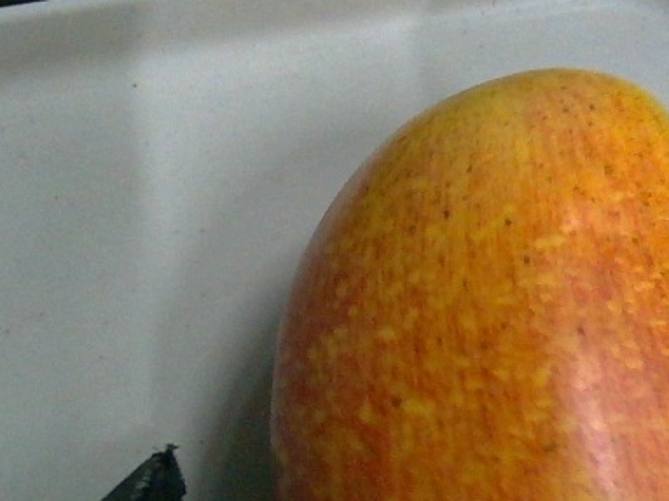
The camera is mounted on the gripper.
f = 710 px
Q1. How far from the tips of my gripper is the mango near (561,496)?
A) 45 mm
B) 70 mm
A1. A)

